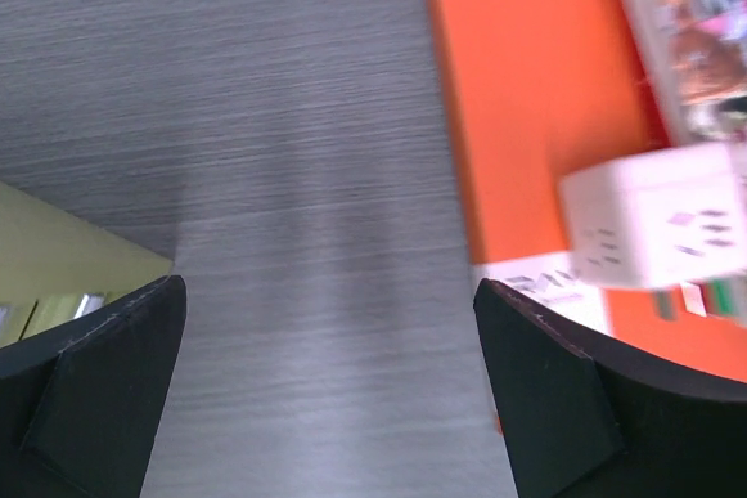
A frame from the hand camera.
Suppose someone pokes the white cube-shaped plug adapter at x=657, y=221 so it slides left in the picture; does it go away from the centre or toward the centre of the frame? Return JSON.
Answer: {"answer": "toward the centre"}
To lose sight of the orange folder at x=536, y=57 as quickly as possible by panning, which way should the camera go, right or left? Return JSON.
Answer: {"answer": "left"}
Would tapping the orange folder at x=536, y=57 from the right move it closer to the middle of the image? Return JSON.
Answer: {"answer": "yes"}
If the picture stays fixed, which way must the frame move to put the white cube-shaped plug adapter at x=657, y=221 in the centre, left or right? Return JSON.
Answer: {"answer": "right"}
